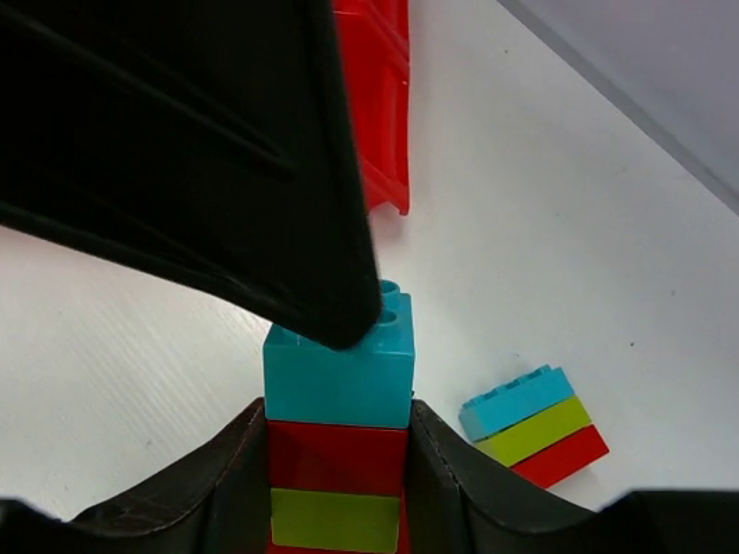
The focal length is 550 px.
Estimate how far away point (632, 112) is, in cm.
44.7
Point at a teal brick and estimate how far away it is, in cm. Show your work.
Position in the image: (339, 369)
Edge pixels: (264, 355), (414, 355)
Apparent size = 414 − 264 = 150 px
Physical size ≈ 3.1 cm
Distance = focal length × physical size / apparent size = 550 × 3.1 / 150 = 11.4 cm
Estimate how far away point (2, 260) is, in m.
0.365
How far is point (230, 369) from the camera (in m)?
0.353
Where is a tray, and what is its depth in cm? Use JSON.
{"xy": [377, 98], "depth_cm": 37.7}
